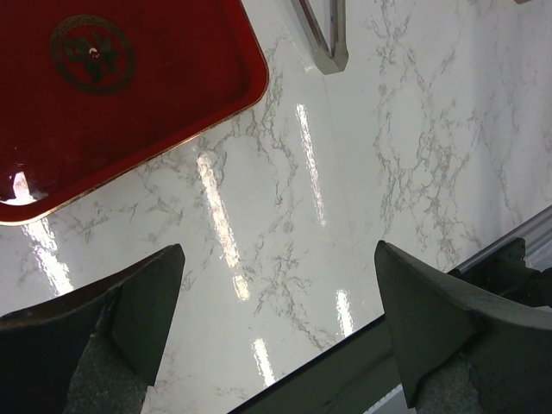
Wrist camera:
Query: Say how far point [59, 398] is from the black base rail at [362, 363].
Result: Roughly 429 mm.
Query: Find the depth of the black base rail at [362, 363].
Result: I'd say 437 mm.
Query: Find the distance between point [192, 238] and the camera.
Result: It's about 305 mm away.
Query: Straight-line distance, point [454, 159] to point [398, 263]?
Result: Around 416 mm, point to point.
